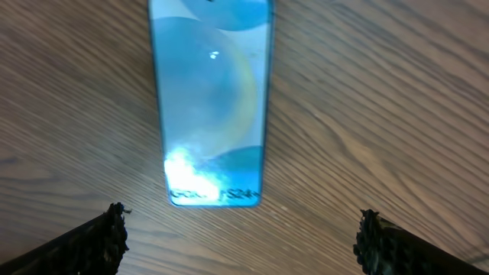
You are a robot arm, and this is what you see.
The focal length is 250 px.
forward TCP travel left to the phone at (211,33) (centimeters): 9.5
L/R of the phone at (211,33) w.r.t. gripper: left
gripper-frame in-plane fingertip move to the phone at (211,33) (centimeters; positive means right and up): (-2.0, 6.2)
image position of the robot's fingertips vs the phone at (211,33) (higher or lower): lower
